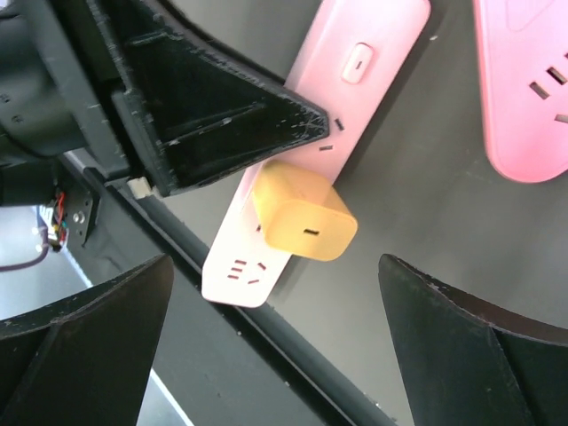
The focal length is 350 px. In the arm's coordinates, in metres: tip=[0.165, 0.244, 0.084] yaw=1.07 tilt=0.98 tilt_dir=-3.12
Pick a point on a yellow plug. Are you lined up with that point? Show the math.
Yellow plug: pixel (306, 221)
Going straight down, the gripper lands at: (298, 257)
Offset right in the picture ~ 0.007 m
Offset up in the picture ~ 0.017 m
Picture right, in the arm's axes = (cos(yaw), sin(yaw)) = (cos(1.07), sin(1.07)) = (0.480, 0.877)
Picture up, in the arm's axes = (-sin(yaw), cos(yaw)) = (-0.877, 0.480)
Move = offset right * picture right + offset up * picture up = 0.007 * (0.480, 0.877) + 0.017 * (-0.877, 0.480) = (-0.012, 0.014) m
New position = tip + move = (0.165, 0.244) + (-0.012, 0.014) = (0.153, 0.258) m
Length of the move = sqrt((-0.012)**2 + 0.014**2) = 0.018 m
Lined up (within 0.02 m)? 0.018 < 0.02, so yes
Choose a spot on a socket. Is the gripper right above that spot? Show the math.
Socket: pixel (359, 42)
Going straight down, the gripper lands at: (298, 257)
Offset right in the picture ~ 0.021 m
Offset up in the picture ~ 0.098 m
Picture right, in the arm's axes = (cos(yaw), sin(yaw)) = (cos(1.07), sin(1.07)) = (0.480, 0.877)
Picture up, in the arm's axes = (-sin(yaw), cos(yaw)) = (-0.877, 0.480)
Move = offset right * picture right + offset up * picture up = 0.021 * (0.480, 0.877) + 0.098 * (-0.877, 0.480) = (-0.076, 0.065) m
New position = tip + move = (0.165, 0.244) + (-0.076, 0.065) = (0.089, 0.309) m
Length of the move = sqrt((-0.076)**2 + 0.065**2) = 0.100 m
Lined up (within 0.02 m)? 0.100 >= 0.02, so no
